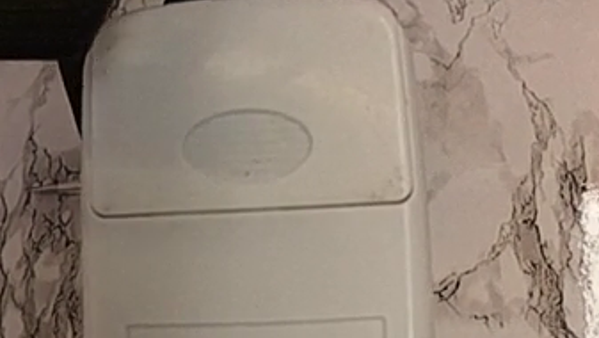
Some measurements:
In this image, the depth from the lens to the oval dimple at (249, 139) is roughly 9 centimeters.
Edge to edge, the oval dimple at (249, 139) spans 1 centimeter.
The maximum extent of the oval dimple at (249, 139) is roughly 2 centimeters.
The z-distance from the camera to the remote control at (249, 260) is 8 centimeters.
